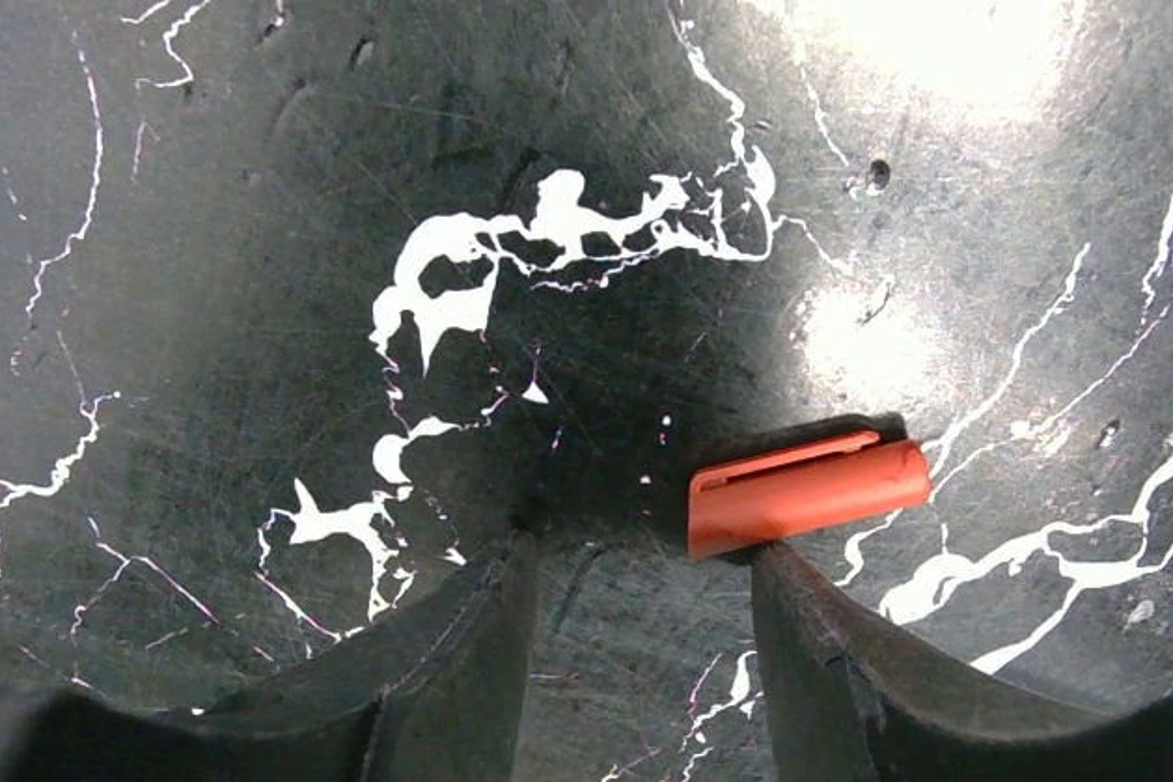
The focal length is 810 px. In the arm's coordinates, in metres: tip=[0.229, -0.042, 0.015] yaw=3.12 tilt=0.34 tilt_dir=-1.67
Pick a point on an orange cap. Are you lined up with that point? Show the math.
Orange cap: at (786, 493)
Where the gripper would land: (640, 548)
Gap right in the image ≈ 0.025 m
Gap up in the image ≈ 0.015 m
Image right, in the arm's axes = (cos(yaw), sin(yaw)) = (cos(3.12), sin(3.12)) = (-1.000, 0.022)
Image up, in the arm's axes = (-sin(yaw), cos(yaw)) = (-0.022, -1.000)
Move = gap right · image right + gap up · image up = 0.025 · (-1.000, 0.022) + 0.015 · (-0.022, -1.000) = (-0.025, -0.014) m
New position = tip + move = (0.229, -0.042) + (-0.025, -0.014) = (0.204, -0.056) m
Length of the move = √((-0.025)² + (-0.014)²) = 0.029 m
Lined up (within 0.02 m)? 0.029 ≥ 0.02, so no
